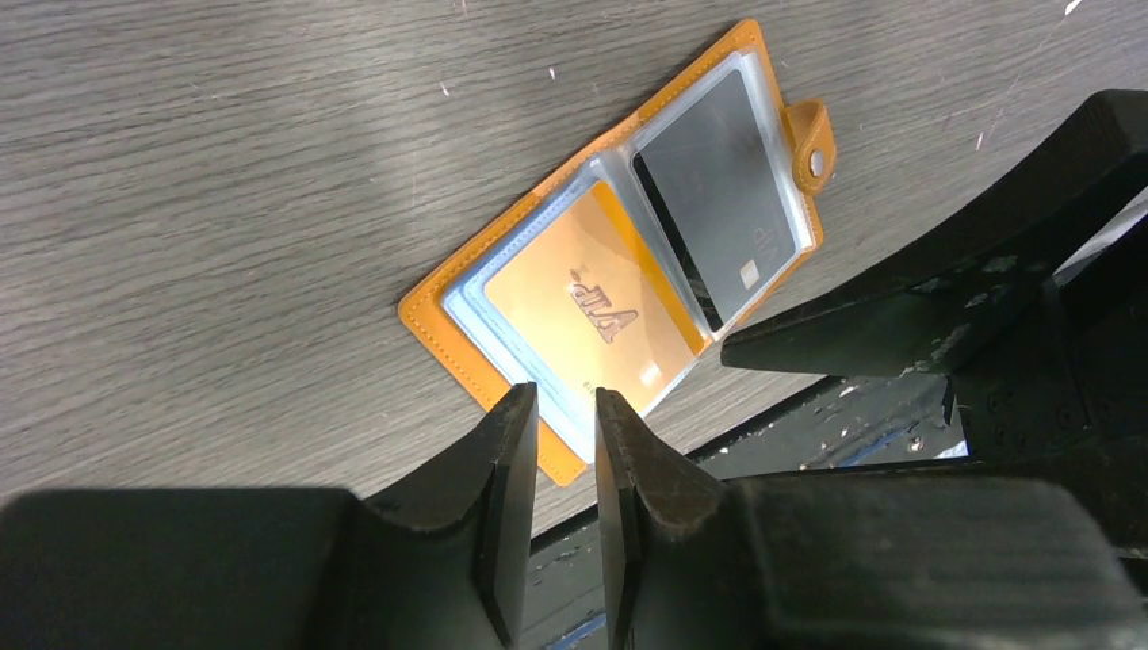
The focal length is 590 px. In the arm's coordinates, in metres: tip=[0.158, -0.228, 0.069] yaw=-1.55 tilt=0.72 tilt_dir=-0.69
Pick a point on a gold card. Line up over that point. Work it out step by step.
Gold card: at (580, 291)
Where the gripper would land: (486, 337)
Offset right in the image ≈ 0.034 m
Offset up in the image ≈ 0.011 m
Image right, in the arm's axes = (cos(yaw), sin(yaw)) = (cos(-1.55), sin(-1.55)) = (0.021, -1.000)
Image up, in the arm's axes = (-sin(yaw), cos(yaw)) = (1.000, 0.021)
Move = offset right × image right + offset up × image up = 0.034 × (0.021, -1.000) + 0.011 × (1.000, 0.021) = (0.012, -0.034) m
Target = tip + move = (0.158, -0.228) + (0.012, -0.034) = (0.170, -0.262) m
Distance to move = √(0.012² + (-0.034)²) = 0.036 m
Already lined up (within 0.02 m)? 0.036 ≥ 0.02, so no
